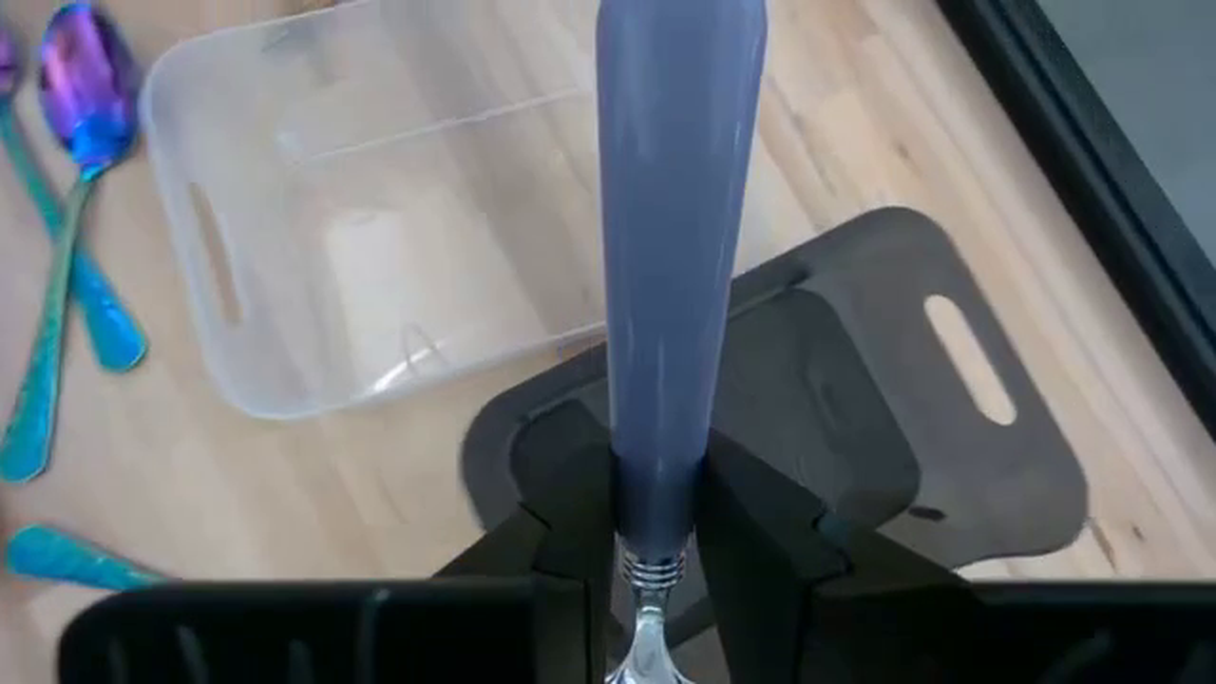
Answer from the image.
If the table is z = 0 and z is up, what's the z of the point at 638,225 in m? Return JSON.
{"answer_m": 0.221}
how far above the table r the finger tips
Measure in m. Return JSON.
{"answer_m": 0.177}
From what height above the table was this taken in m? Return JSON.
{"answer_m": 0.286}
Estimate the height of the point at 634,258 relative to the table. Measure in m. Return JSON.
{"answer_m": 0.217}
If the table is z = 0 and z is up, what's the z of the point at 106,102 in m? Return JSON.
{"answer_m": 0.019}
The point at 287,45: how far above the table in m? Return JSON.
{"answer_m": 0.000}
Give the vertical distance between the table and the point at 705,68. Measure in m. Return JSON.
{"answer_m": 0.234}
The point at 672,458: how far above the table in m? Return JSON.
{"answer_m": 0.196}
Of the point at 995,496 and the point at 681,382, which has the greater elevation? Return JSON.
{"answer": "point at 681,382"}
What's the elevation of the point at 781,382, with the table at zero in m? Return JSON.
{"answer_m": 0.000}
